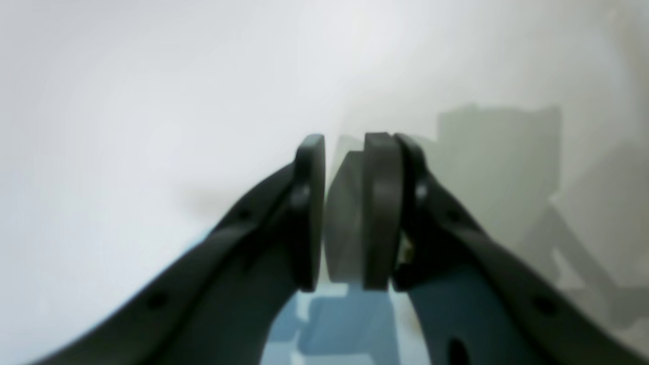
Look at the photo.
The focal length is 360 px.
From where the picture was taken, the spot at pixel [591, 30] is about 13 centimeters away.
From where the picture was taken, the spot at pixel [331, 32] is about 13 centimeters away.
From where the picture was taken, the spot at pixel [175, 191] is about 13 centimeters away.
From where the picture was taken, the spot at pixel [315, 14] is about 13 centimeters away.
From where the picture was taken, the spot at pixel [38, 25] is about 13 centimeters away.
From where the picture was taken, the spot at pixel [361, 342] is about 14 centimeters away.
